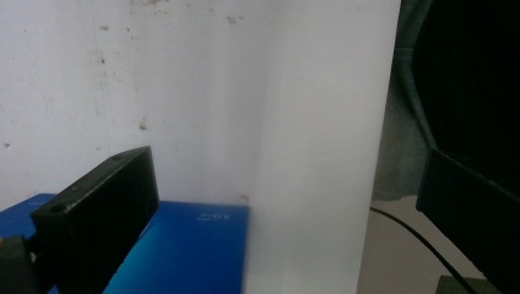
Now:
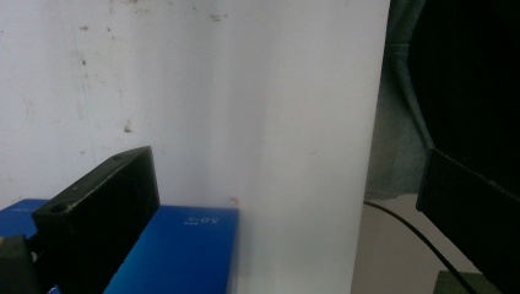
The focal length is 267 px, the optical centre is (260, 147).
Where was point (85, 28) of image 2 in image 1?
[105, 28]
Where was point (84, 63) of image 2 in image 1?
[102, 61]
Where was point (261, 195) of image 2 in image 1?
[271, 192]
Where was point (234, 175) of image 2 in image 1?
[245, 173]
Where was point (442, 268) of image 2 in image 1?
[443, 273]
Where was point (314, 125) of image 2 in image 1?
[324, 125]
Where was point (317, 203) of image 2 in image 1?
[325, 201]
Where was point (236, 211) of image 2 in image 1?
[246, 208]
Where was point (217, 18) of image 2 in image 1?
[233, 21]
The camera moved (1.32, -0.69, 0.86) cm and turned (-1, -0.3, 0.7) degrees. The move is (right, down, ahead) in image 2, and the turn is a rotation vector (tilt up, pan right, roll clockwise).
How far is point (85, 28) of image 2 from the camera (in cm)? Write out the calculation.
Match in image 1: (105, 28)
Lens distortion: small
Corrected for the turn = (105, 28) rotated by (1, 0.3, -0.7) degrees = (104, 25)
Disparity in x = 104 - 85 = 19 px
Pixels from centre = 104 - 260 = -156 px
Depth = (focal length * move right - pixels from centre * move ahead) / disparity = (267 * 1.32 - (-156) * 0.86) / 19 = (352.44 - (-134.16)) / 19 = 486.6 / 19 = 25.6 cm
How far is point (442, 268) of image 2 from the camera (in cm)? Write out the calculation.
Match in image 1: (443, 273)
Lens distortion: small
Corrected for the turn = (443, 273) rotated by (1, 0.3, -0.7) degrees = (445, 266)
Disparity in x = 445 - 442 = 3 px, too small to triangulate
Depth by eye ≈ 113.5 cm
